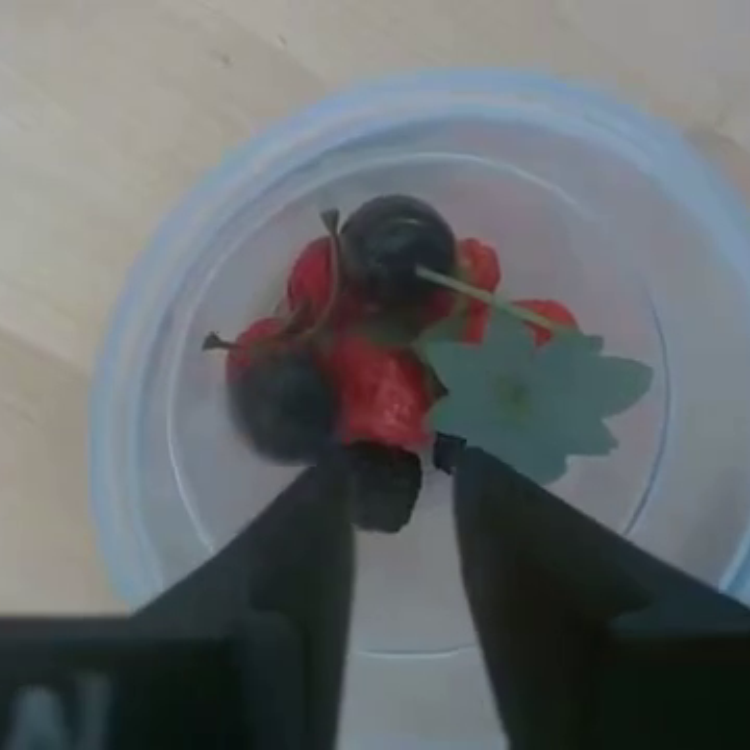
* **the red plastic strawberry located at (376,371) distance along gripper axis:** 2.7 cm.
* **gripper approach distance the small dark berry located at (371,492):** 2.5 cm.
